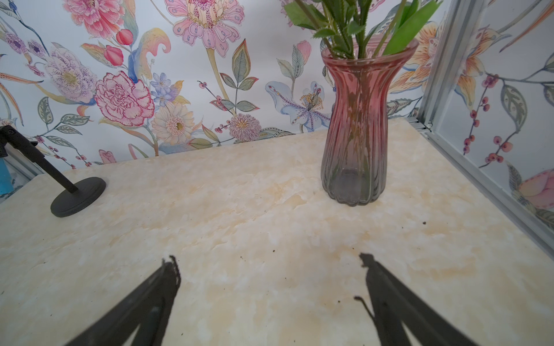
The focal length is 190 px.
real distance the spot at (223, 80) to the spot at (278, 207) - 310 millimetres
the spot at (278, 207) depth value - 351 millimetres
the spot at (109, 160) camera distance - 606 millimetres
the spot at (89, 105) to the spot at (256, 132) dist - 440 millimetres
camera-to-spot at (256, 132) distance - 543 millimetres
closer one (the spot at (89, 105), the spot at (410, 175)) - The spot at (410, 175)
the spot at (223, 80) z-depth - 463 millimetres
